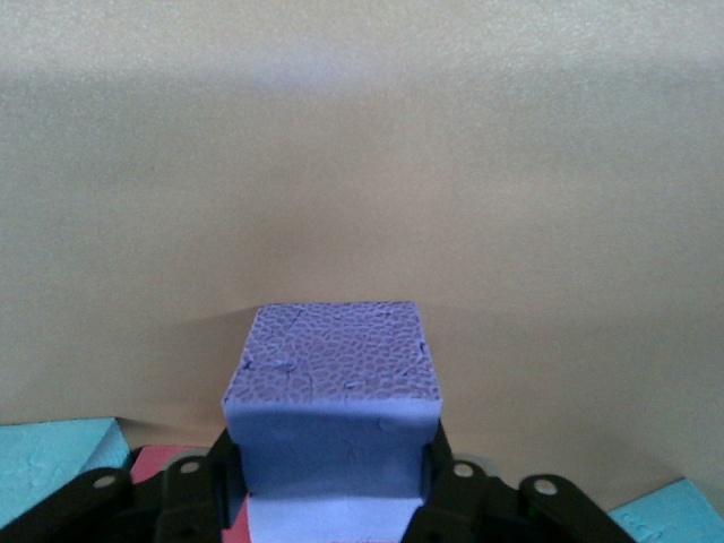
How far apart, point to point, are the spot at (295, 160) and the violet-blue cube seen at (332, 396), in cm?
The distance is about 7.7 centimetres.
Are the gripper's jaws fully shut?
No, they are held apart by the block between them.
Could you estimate how far the spot at (89, 358) is from the camera, in cm?
The depth is 17.8 centimetres.
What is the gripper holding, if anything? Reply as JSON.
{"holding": "violet-blue foam block"}
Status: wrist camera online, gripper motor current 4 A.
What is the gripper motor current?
The gripper motor current is 4 A.
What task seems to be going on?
Picking up or placing foam blocks
Need depth of the violet-blue cube seen at (332, 396) from the camera. Give it in cm.
Approximately 12.4 centimetres.
